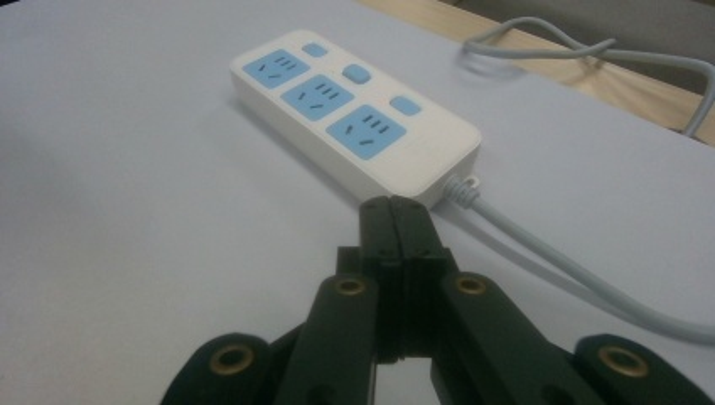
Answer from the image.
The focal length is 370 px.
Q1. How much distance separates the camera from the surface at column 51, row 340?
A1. approximately 16.5 cm

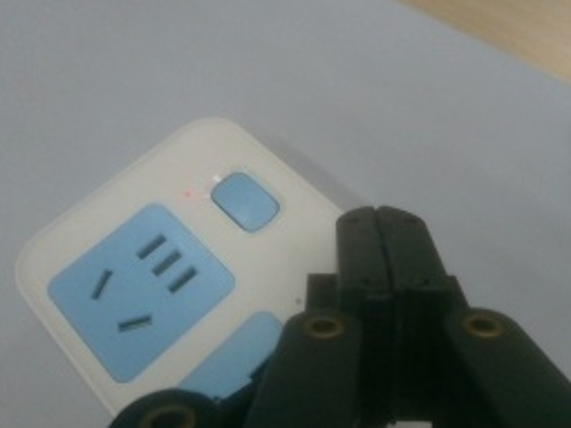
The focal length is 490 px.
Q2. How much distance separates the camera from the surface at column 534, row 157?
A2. approximately 16.2 cm

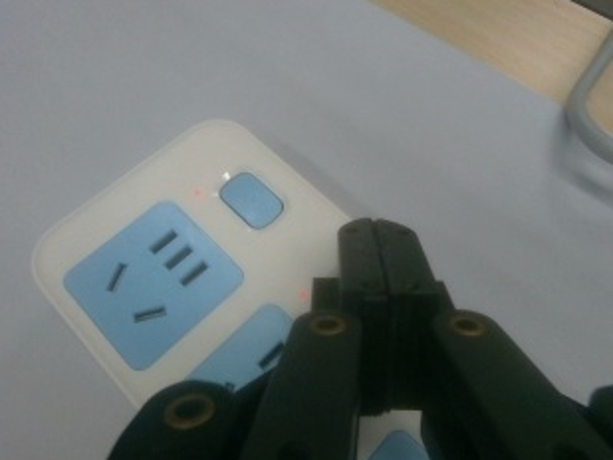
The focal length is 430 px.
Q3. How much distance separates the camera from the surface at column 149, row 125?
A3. approximately 16.8 cm

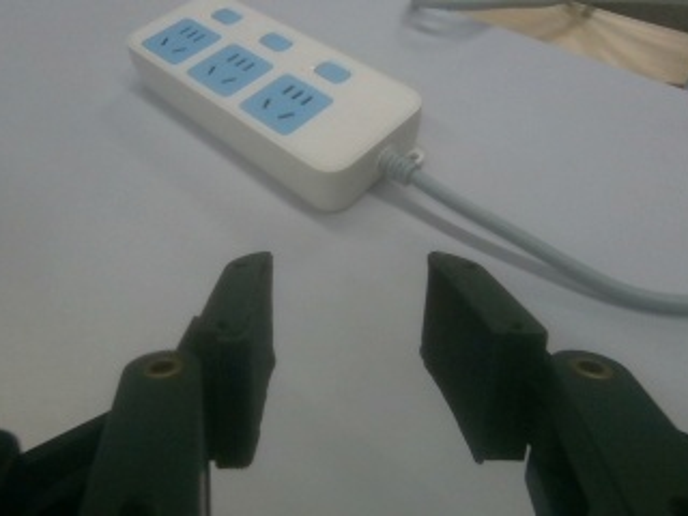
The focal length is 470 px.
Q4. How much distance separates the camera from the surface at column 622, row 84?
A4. approximately 28.2 cm

